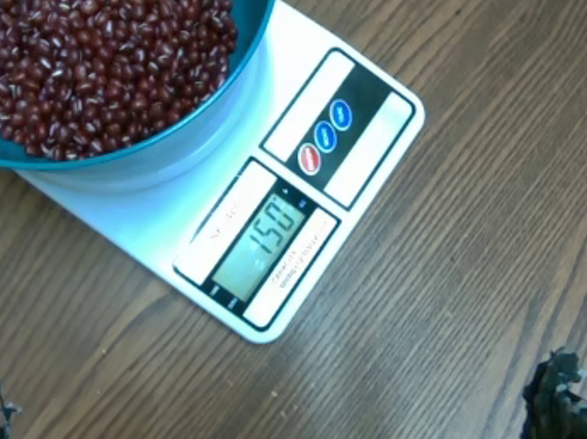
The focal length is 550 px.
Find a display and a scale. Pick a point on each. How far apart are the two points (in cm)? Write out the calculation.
Display: pixel (261, 245), depth ≈ 27.0 cm
Scale: pixel (235, 205), depth ≈ 27.0 cm
Difference in the image plane ≈ 2.3 cm
Depth difference = 27.0 - 27.0 = 0.0 cm
Distance = √(difference in the image plane² + depth difference²) = √(2.3² + 0.0²) = 2.3 cm
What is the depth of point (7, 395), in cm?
27.0
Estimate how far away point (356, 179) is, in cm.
27.9
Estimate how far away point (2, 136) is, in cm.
24.0
